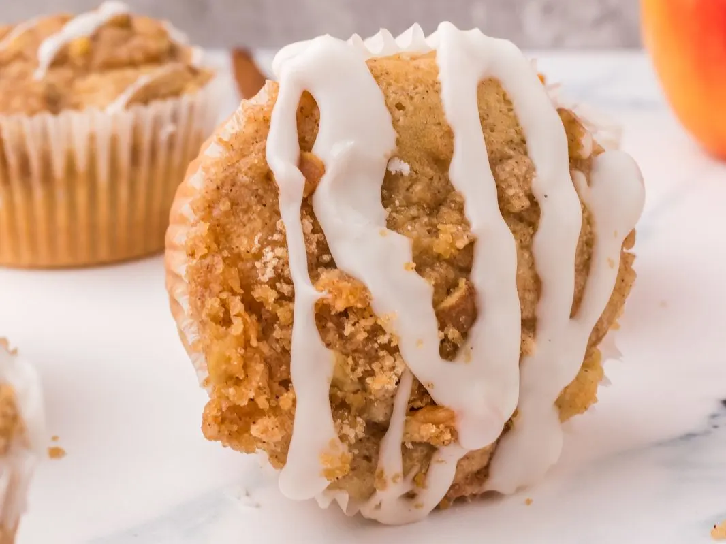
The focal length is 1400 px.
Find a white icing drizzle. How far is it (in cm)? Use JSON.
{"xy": [405, 293], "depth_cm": 19.5}
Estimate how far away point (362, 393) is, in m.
0.198
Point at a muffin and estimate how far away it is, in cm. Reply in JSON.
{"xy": [403, 272], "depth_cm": 19.5}
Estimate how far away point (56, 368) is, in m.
0.261
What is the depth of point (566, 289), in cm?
20.4
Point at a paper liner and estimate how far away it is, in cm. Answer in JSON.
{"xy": [184, 228], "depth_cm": 20.6}
